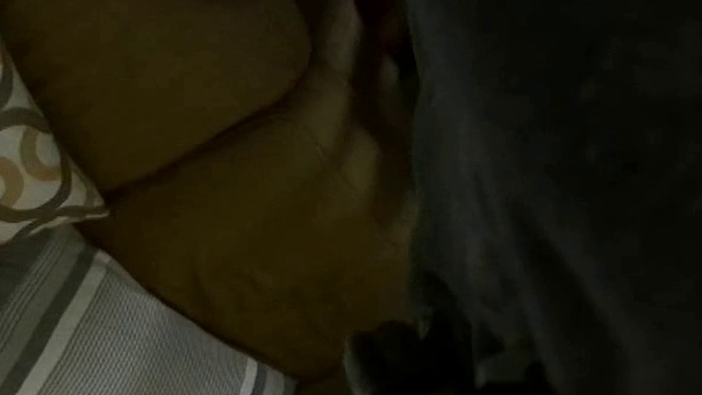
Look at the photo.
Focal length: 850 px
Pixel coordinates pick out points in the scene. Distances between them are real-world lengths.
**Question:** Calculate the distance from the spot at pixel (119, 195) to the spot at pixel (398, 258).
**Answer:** 1.3 ft.

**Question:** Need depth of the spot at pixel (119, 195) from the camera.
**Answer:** 4.1 ft.

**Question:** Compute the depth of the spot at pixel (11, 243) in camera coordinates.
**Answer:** 4.0 ft.

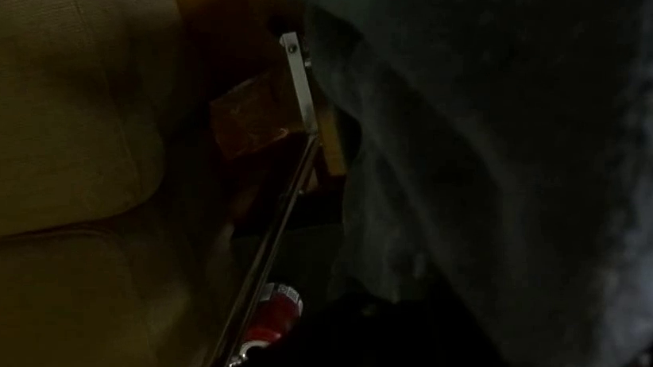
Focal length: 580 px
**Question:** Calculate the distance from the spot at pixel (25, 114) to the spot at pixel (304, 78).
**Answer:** 1.4 ft.

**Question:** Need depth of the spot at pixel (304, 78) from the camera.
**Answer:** 3.2 ft.

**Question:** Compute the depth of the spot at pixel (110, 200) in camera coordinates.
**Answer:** 2.5 ft.

